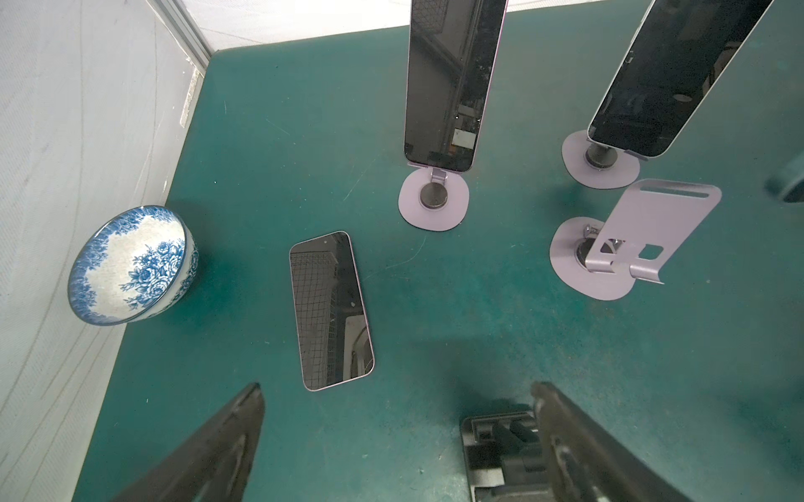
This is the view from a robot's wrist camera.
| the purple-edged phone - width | 7.1 centimeters |
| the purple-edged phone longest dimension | 14.9 centimeters |
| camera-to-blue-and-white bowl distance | 32.0 centimeters |
